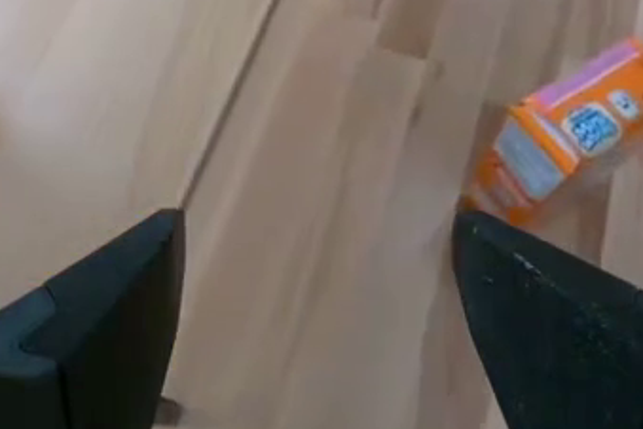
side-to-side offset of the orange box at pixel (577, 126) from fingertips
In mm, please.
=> 123 mm to the right or so.
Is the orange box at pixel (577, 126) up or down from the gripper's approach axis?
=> It's down in the gripper's frame.
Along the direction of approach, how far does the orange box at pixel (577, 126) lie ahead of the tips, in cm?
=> Looks like 15.6 cm.
